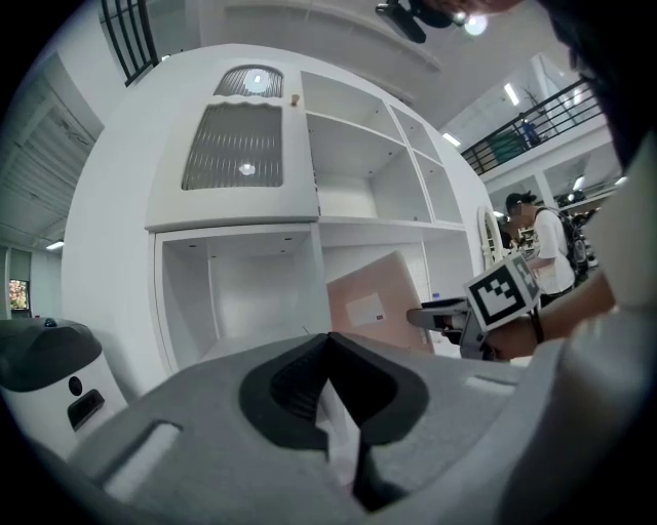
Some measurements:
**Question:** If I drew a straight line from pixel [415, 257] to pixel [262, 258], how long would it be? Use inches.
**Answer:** 28.2 in or so.

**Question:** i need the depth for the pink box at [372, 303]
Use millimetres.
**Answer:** Close to 315 mm.

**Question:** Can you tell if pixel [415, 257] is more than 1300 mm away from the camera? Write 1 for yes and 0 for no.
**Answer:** 0

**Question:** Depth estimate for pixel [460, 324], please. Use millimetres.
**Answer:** Around 165 mm.

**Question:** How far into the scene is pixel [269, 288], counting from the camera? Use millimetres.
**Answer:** Depth: 484 mm.

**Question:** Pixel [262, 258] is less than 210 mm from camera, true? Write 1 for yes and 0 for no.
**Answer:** 0

